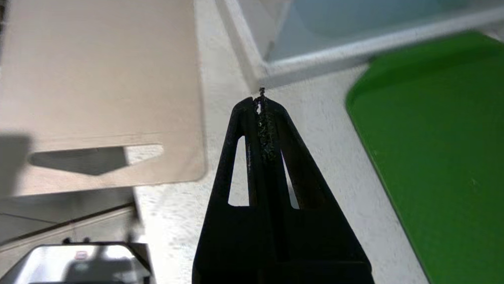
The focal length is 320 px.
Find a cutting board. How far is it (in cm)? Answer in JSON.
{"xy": [98, 87], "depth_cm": 39.8}
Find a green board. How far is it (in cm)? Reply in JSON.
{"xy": [447, 97], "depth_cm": 43.4}
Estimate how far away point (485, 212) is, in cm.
37.7
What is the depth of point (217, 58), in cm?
42.8
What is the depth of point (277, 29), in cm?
32.7
